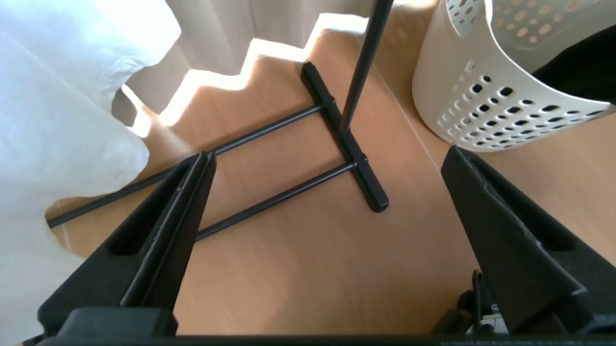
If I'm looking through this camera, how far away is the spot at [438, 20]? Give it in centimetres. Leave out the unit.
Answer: 55.5
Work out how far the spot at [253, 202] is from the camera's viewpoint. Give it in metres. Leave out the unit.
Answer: 0.718
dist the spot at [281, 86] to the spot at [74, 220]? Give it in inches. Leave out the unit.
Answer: 22.8
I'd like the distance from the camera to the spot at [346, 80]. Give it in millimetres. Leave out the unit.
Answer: 810
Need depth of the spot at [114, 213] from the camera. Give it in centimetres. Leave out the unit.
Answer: 71.1
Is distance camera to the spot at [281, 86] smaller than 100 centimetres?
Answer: Yes
